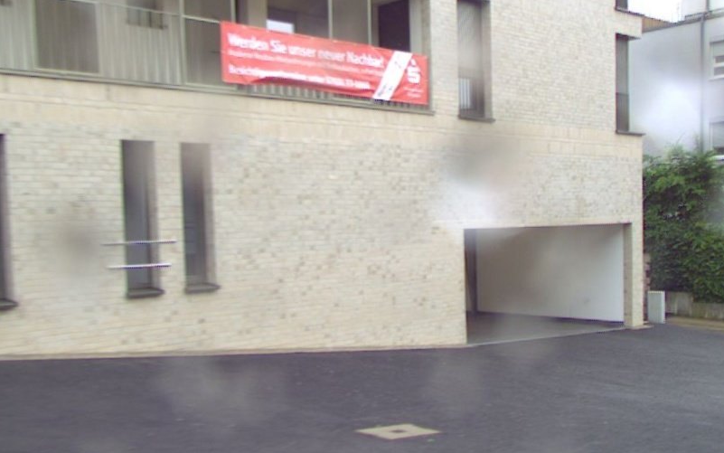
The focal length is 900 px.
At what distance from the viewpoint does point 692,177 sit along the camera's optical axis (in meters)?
30.3

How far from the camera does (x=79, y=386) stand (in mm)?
9166

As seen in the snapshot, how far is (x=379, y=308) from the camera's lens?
1636 centimetres

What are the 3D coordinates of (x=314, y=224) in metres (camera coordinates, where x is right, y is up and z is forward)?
(-0.82, 0.03, 15.26)

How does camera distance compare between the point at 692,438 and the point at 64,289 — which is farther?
the point at 64,289

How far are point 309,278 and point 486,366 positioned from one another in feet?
10.7

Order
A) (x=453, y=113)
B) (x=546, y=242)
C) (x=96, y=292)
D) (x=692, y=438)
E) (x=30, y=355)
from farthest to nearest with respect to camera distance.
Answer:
(x=546, y=242)
(x=453, y=113)
(x=96, y=292)
(x=30, y=355)
(x=692, y=438)

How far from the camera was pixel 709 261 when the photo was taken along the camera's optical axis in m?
29.5

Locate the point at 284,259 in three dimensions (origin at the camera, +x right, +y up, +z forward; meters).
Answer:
(-1.30, -0.52, 14.75)

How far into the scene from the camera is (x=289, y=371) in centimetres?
1191

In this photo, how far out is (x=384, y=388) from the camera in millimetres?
11068

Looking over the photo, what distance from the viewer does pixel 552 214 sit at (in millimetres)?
20484

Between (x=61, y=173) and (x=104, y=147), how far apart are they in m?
0.78

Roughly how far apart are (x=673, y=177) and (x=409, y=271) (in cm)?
1621

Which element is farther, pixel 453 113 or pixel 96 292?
pixel 453 113

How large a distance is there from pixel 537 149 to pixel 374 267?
5.73 meters

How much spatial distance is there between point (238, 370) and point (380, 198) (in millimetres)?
5717

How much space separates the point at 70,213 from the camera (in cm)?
1199

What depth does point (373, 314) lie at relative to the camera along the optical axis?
1625 centimetres

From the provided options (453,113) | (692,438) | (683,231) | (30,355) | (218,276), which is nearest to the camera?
(692,438)

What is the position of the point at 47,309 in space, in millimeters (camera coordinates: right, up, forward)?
(-4213, -1058, 11708)

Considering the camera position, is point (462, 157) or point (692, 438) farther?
point (462, 157)

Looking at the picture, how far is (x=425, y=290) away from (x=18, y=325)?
26.9ft
